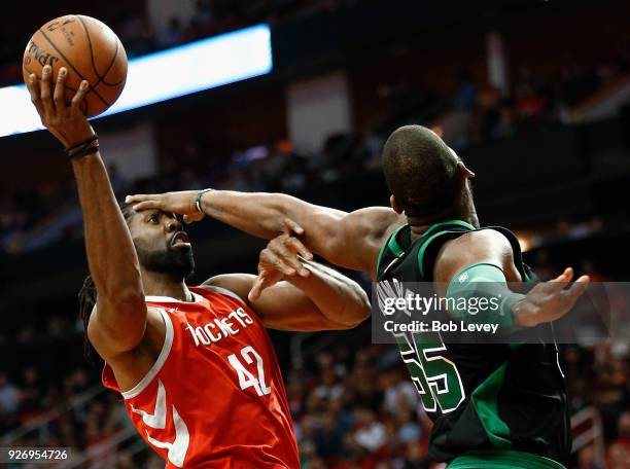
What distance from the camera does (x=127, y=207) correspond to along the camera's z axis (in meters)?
4.93

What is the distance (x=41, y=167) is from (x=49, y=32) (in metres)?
25.8

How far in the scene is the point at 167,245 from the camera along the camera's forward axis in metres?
4.79

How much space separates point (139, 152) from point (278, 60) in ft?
19.7

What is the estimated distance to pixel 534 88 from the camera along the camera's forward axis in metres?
18.8

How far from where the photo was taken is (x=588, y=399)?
998cm

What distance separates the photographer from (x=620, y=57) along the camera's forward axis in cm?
1873

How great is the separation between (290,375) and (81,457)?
3.14m

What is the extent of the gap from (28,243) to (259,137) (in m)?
6.36

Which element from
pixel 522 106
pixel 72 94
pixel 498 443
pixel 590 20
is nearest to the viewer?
pixel 498 443

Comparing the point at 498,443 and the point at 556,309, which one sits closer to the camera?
the point at 556,309

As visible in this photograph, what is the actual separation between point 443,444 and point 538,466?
33cm

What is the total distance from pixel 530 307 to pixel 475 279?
0.26m

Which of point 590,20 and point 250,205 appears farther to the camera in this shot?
point 590,20

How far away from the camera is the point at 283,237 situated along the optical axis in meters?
4.16

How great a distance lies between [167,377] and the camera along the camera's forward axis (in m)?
4.39

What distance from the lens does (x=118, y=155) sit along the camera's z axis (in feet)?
85.4

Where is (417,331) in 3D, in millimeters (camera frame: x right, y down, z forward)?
(349, 331, 3416)

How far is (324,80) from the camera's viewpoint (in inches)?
912

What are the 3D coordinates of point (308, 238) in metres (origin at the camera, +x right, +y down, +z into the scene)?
(-0.03, 0.01, 4.16)

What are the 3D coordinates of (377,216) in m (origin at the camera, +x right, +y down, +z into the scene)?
(0.24, -0.07, 3.94)

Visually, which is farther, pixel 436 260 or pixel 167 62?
pixel 167 62

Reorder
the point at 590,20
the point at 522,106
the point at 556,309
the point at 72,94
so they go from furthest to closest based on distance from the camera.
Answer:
the point at 590,20
the point at 522,106
the point at 72,94
the point at 556,309
